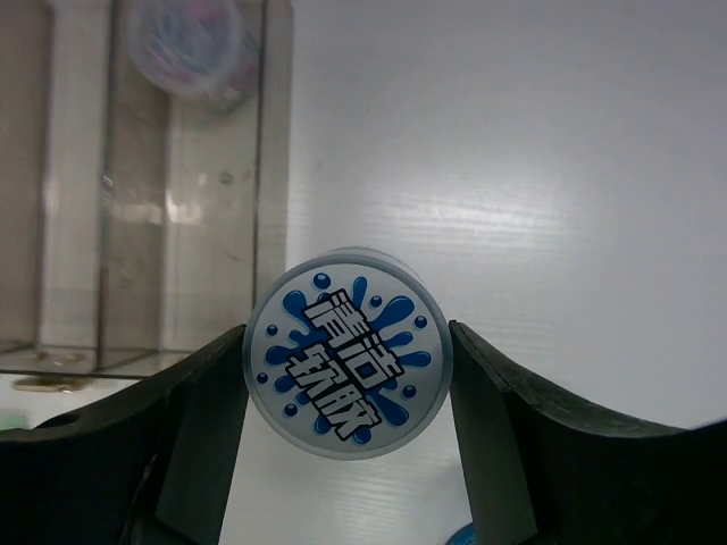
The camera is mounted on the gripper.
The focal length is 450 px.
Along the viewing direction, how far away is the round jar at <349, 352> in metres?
0.130

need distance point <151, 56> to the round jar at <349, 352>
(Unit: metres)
0.202

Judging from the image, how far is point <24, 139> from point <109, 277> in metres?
0.108

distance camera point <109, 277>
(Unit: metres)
0.275

